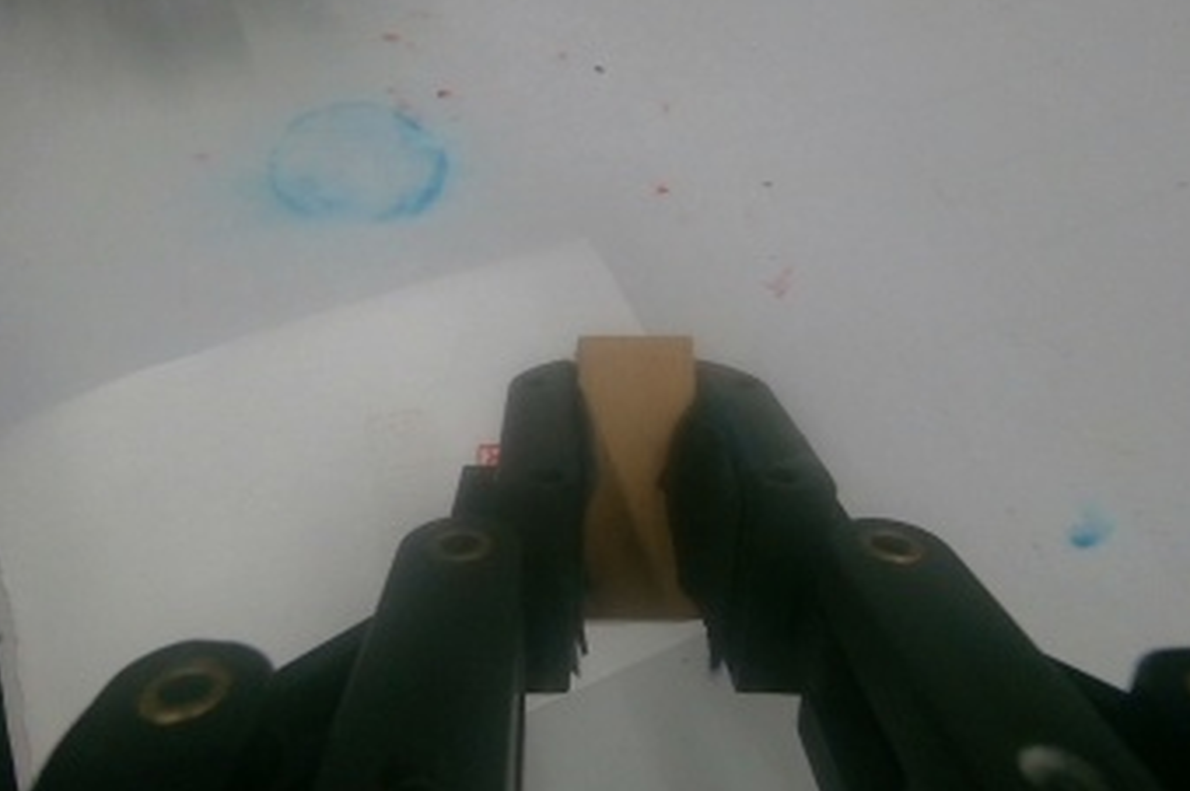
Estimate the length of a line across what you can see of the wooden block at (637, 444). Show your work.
Actual size ≈ 3.7 cm
Edges: (637, 337), (637, 617)
Apparent size = 617 - 337 = 280 px
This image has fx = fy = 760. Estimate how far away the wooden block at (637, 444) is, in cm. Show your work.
Distance from the camera = focal length × actual size / apparent size = 760 × 3.7 / 280 = 10.0 cm
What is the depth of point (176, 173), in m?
0.203
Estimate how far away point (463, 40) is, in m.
0.237
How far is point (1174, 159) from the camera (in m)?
0.243
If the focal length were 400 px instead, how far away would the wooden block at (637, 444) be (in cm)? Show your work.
Distance from the camera = focal length × actual size / apparent size = 400 × 3.7 / 280 = 5.3 cm
